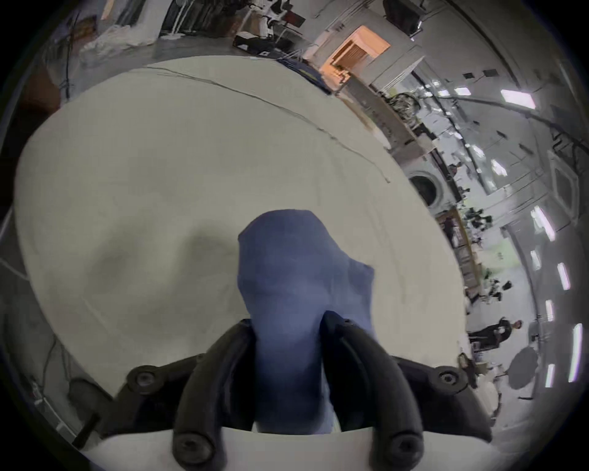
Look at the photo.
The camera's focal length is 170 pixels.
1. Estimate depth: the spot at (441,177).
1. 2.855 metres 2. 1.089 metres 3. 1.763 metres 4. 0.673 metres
2
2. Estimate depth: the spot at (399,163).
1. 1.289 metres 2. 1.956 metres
1
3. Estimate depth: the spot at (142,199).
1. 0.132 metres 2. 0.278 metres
1
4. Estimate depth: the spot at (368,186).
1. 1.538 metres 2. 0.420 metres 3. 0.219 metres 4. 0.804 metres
2
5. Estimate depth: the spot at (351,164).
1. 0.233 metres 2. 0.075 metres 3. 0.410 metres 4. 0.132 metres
3
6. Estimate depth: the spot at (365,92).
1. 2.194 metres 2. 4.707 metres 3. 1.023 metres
3
